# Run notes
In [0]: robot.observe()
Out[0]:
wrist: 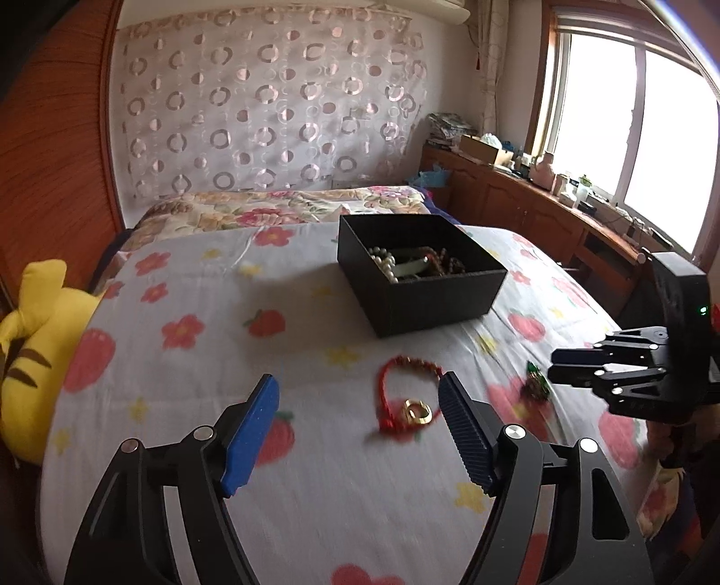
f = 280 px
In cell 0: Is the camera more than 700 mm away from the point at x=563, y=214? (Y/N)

Y

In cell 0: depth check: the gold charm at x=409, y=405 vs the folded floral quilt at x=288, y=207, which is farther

Comparing the folded floral quilt at x=288, y=207 and the gold charm at x=409, y=405, the more distant object is the folded floral quilt.

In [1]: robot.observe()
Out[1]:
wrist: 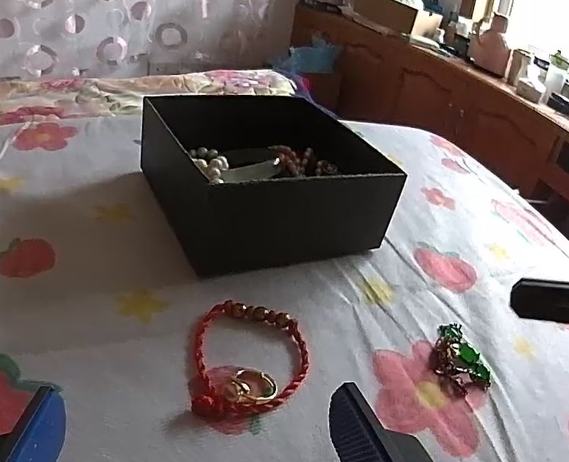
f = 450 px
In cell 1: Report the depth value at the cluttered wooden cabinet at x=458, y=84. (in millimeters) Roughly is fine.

The estimated depth of the cluttered wooden cabinet at x=458, y=84 from the camera is 1482 mm.

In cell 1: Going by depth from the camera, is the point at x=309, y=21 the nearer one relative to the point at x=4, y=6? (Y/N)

N

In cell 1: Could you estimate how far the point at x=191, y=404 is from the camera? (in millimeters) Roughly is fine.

The z-distance from the camera to the point at x=191, y=404 is 170 mm.

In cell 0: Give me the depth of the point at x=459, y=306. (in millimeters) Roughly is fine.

Measured from the camera, the point at x=459, y=306 is 236 mm away.

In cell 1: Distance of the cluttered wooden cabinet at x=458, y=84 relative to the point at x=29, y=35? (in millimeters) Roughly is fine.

Measured point to point, the point at x=29, y=35 and the cluttered wooden cabinet at x=458, y=84 are 1742 mm apart.

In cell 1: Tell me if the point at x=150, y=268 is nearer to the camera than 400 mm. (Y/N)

Y

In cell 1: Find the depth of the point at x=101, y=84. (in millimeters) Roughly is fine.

From the lens, the point at x=101, y=84 is about 1227 mm away.

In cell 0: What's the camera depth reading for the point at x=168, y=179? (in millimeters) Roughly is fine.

The camera sees the point at x=168, y=179 at a depth of 1484 mm.

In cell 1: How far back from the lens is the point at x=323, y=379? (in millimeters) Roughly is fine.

Seen from the camera, the point at x=323, y=379 lies at a depth of 198 mm.

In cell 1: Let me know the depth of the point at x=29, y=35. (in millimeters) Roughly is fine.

The depth of the point at x=29, y=35 is 1624 mm.

